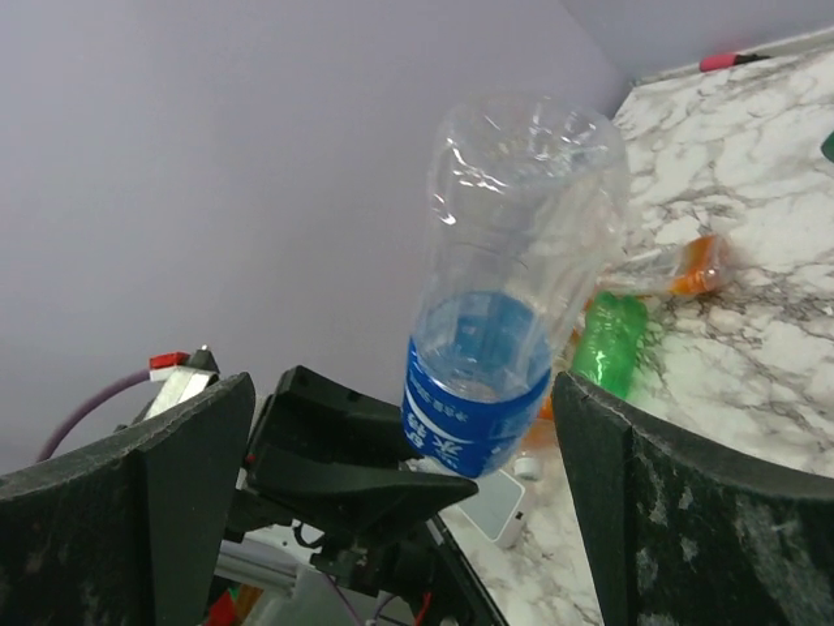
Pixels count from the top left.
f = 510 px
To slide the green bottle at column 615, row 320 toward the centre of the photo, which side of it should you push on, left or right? right
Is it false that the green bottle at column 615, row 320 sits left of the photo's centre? yes
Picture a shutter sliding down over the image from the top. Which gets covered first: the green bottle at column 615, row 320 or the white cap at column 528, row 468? the green bottle
